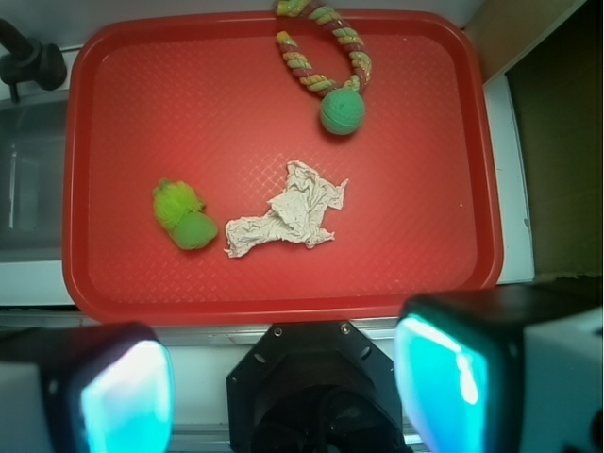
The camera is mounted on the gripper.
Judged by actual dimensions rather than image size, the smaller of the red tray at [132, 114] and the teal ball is the teal ball.
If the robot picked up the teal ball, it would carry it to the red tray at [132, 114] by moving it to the left in the frame.
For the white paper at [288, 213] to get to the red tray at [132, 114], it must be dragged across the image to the left.
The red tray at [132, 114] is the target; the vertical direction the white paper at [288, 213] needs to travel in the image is up.
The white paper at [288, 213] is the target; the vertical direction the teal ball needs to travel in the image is down.
